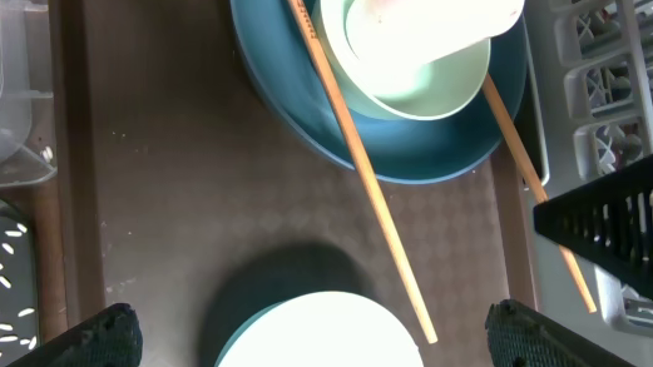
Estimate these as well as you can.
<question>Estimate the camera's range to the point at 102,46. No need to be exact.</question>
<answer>approx. 0.21 m</answer>
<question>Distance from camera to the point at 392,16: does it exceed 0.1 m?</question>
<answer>yes</answer>
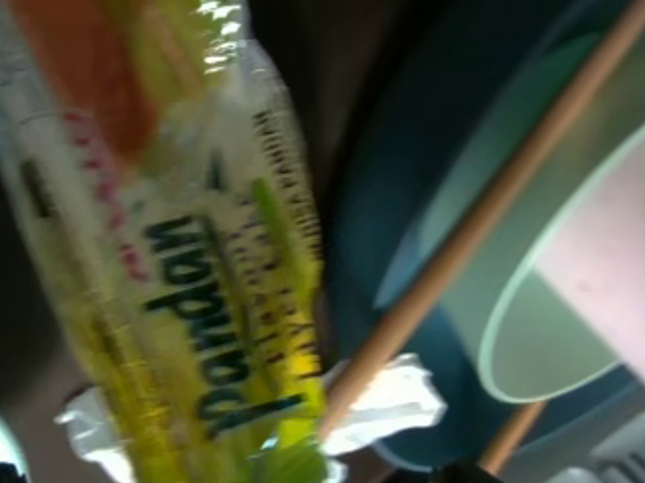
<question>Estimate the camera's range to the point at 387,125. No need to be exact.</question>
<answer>approx. 0.15 m</answer>
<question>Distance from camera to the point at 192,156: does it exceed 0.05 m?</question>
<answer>yes</answer>
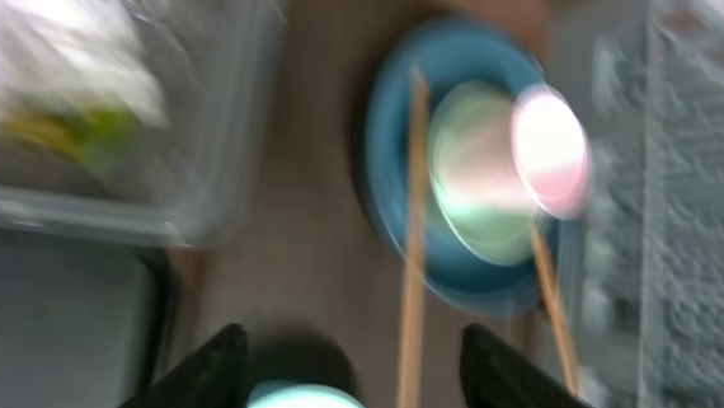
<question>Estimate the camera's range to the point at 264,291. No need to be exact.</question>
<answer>approx. 0.26 m</answer>
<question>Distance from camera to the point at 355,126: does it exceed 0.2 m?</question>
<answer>yes</answer>
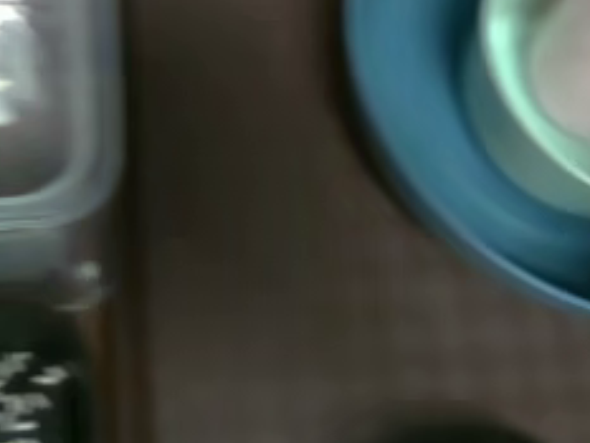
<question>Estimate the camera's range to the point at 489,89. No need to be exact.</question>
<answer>approx. 0.31 m</answer>
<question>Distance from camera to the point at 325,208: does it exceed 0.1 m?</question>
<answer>yes</answer>
